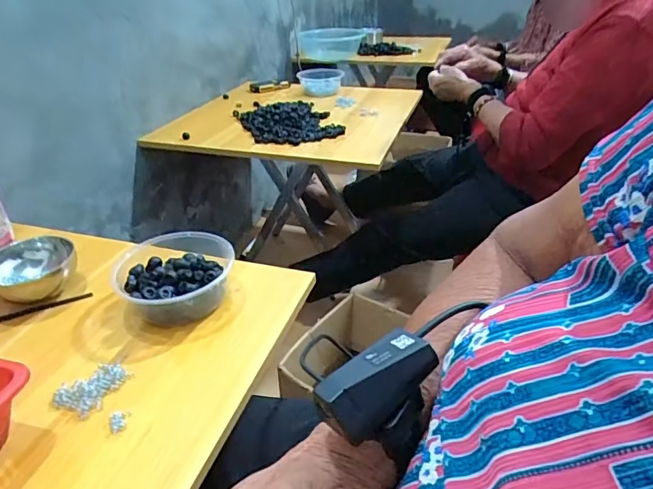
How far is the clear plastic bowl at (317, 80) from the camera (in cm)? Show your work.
Edge pixels: (296, 75), (343, 75)
Real span ~ 14.7 cm
Span in the image = 343 - 296 = 47 px
Focal length ~ 460 px
Depth = focal length * real span / span in the image = 460 * 14.7 / 47 = 143.9 cm
